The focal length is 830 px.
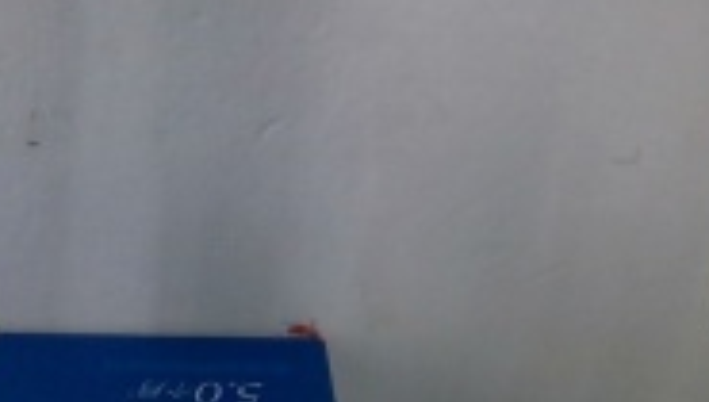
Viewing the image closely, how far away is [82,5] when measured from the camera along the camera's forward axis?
0.20m

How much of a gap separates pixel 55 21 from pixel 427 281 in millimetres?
124

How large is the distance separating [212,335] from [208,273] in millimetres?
19

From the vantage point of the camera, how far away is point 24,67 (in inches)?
8.03

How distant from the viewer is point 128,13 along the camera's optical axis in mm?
203

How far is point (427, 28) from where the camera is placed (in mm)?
215

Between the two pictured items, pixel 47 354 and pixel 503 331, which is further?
pixel 503 331

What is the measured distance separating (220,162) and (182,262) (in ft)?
0.10

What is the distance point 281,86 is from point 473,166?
0.187 feet

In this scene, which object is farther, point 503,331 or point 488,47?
point 503,331

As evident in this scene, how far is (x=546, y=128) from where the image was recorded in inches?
9.02

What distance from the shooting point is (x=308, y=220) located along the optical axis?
23.0 cm

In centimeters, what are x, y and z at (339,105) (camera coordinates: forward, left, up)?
(21.9, 0.5, 2.5)

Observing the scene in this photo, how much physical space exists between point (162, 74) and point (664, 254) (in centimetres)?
15.1

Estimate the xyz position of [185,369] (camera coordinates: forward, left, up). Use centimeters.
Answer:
(21.9, 4.5, -4.5)

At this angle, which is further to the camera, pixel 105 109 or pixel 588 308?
pixel 588 308

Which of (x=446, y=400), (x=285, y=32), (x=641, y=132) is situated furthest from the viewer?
(x=446, y=400)

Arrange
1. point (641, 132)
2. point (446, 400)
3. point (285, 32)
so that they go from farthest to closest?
1. point (446, 400)
2. point (641, 132)
3. point (285, 32)

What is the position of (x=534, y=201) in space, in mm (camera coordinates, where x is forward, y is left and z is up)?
(237, -49, 0)

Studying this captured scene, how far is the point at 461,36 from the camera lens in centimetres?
21.6

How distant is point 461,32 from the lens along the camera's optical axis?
0.709 ft

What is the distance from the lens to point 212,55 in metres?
0.21

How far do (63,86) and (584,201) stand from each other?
14.5cm
